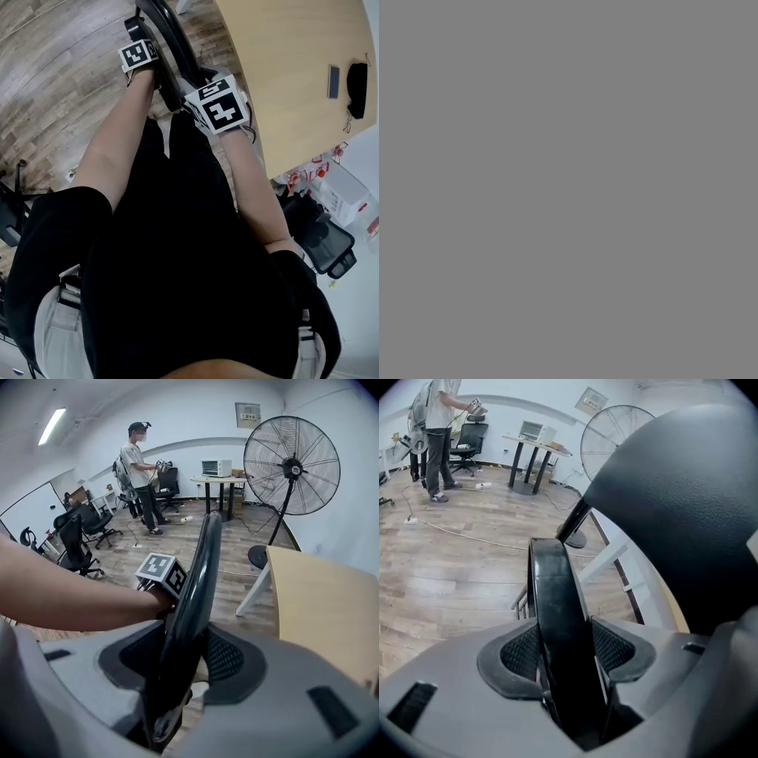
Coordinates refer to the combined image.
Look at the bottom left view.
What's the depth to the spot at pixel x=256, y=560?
About 129.1 cm.

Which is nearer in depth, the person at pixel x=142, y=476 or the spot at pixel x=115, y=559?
The nearer one is the person at pixel x=142, y=476.

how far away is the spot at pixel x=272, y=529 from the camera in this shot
Approximately 170.8 cm.

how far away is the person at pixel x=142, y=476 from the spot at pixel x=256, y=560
Approximately 203.4 cm.

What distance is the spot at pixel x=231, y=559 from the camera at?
139.5 cm, roughly.

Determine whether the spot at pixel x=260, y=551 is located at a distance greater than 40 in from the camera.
yep

